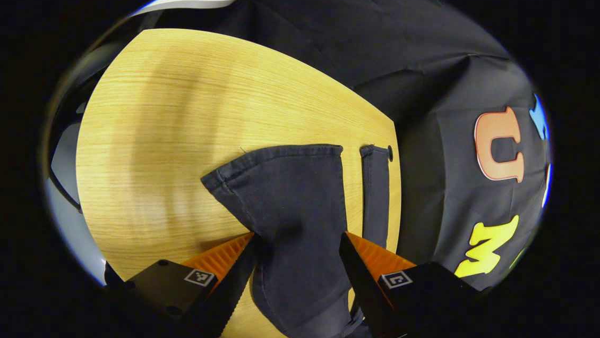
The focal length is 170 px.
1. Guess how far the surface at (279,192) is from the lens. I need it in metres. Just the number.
0.15
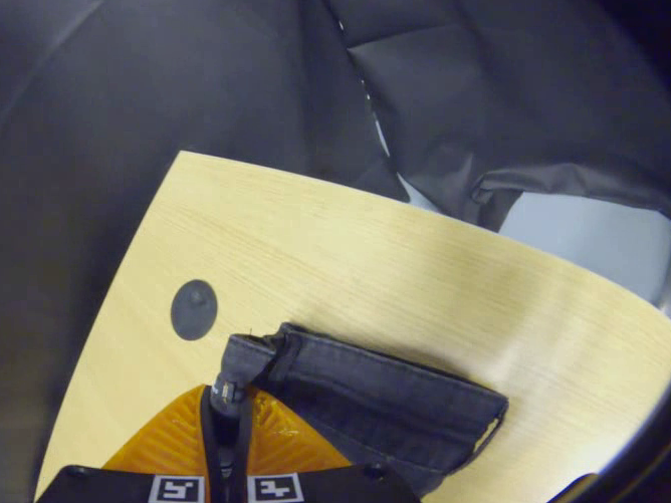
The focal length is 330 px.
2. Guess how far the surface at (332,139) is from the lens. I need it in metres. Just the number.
0.58
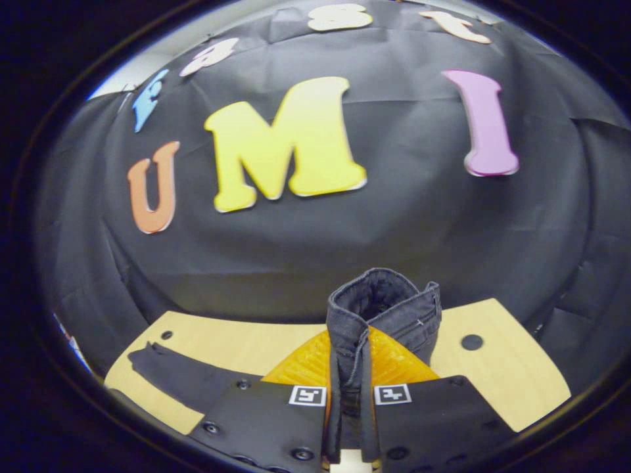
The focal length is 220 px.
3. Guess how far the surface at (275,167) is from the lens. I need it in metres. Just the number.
0.41
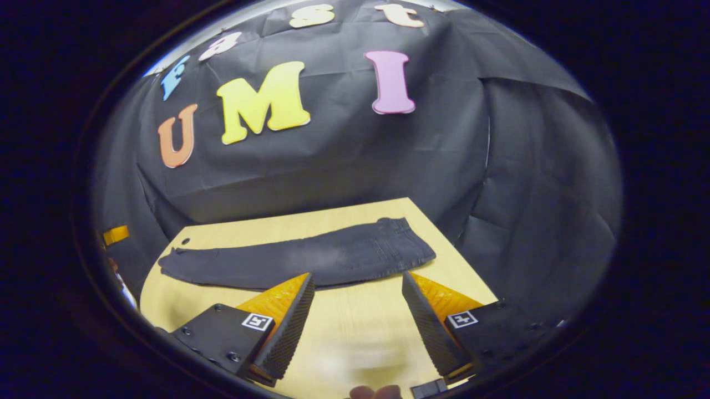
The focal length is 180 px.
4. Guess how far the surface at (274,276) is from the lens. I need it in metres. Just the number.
0.36
